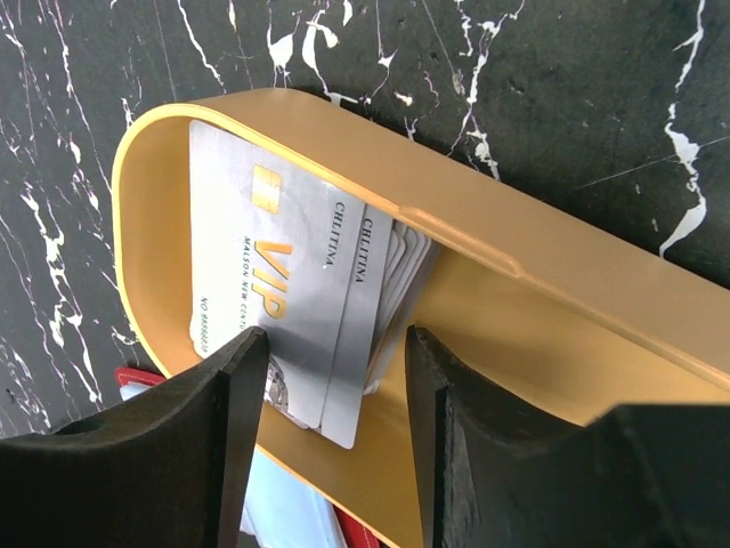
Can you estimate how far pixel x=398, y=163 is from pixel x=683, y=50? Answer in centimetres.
around 6.0 cm
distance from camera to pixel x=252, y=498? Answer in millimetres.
around 247 mm
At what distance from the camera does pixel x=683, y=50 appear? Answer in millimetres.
around 98 mm
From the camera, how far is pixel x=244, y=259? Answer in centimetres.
around 13.9 cm
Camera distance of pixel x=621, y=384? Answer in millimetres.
around 132 mm
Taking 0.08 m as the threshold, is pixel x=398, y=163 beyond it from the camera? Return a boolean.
true
